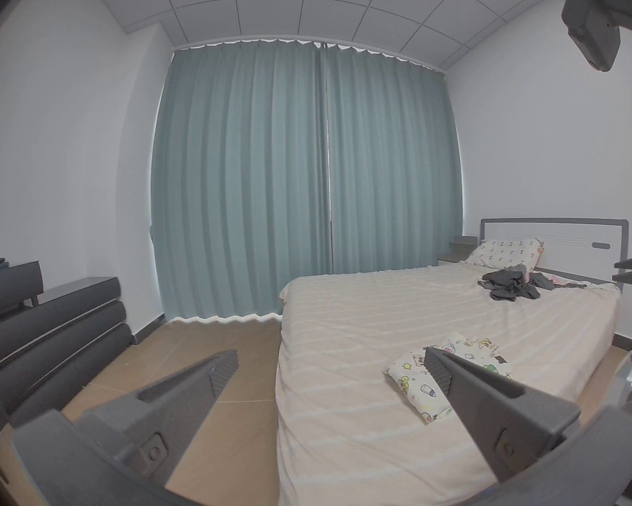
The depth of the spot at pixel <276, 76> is 61.5 in.
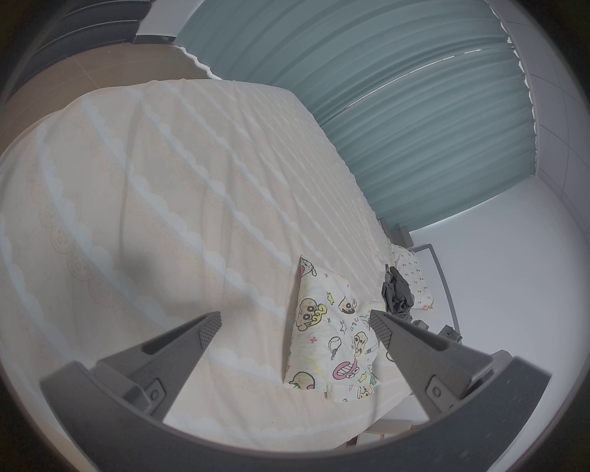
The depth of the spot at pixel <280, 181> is 12.6 in.
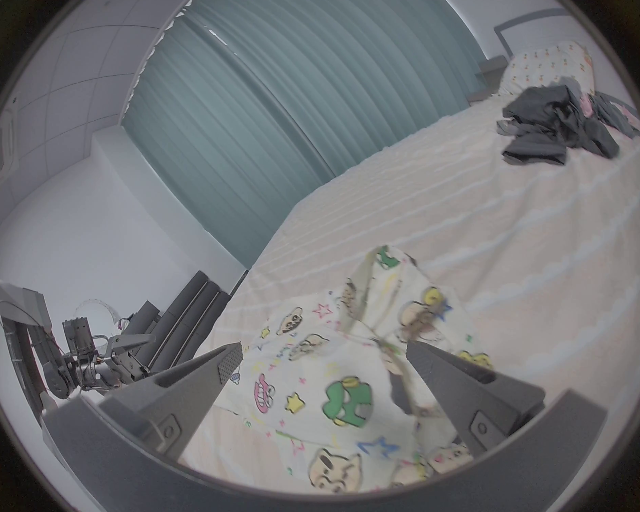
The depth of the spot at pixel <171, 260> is 64.1 in.
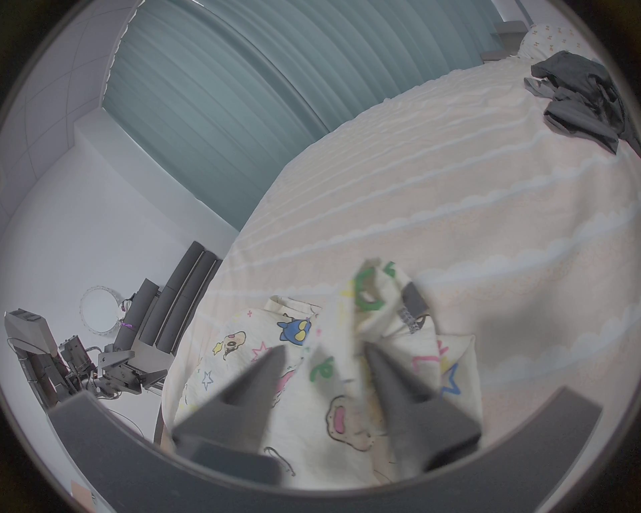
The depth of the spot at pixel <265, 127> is 45.5 in.
